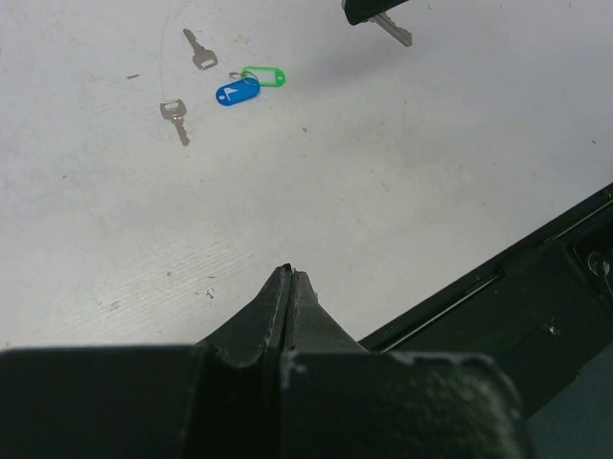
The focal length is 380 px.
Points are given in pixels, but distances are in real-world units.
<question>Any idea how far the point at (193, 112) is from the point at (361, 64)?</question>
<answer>20.4 cm.</answer>
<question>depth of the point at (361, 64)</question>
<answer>44.4 cm.</answer>
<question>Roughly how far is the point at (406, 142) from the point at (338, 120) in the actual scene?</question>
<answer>8.3 cm.</answer>
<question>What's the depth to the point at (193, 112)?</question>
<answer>38.9 cm.</answer>
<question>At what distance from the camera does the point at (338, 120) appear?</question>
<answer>42.1 cm.</answer>
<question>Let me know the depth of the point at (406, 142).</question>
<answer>43.2 cm.</answer>
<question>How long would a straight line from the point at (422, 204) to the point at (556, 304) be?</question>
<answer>19.2 cm.</answer>
